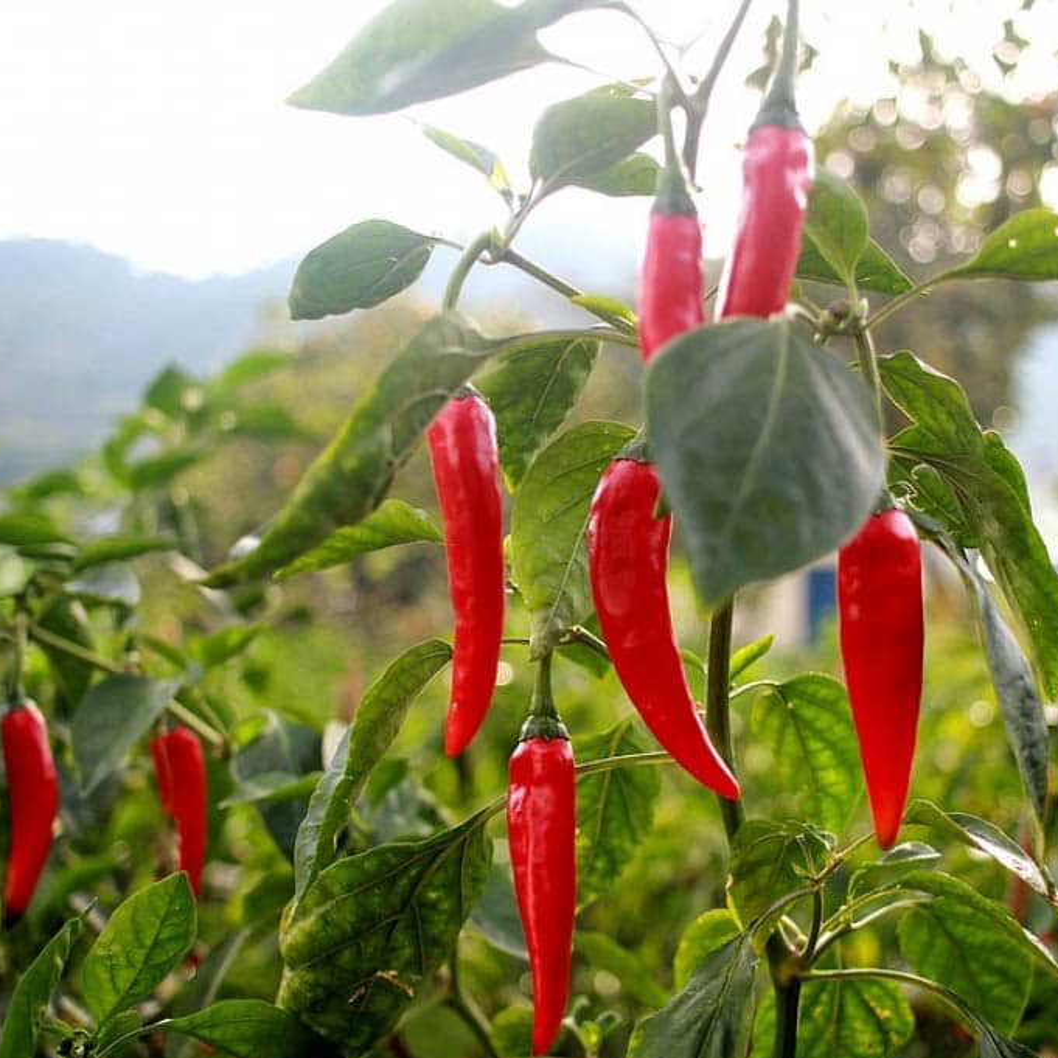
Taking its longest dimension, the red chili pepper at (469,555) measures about 3.2 inches.
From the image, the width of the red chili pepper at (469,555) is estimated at 0.5 inches.
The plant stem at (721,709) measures 0.2 inches across.
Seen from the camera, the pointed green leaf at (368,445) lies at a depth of 14.1 inches.
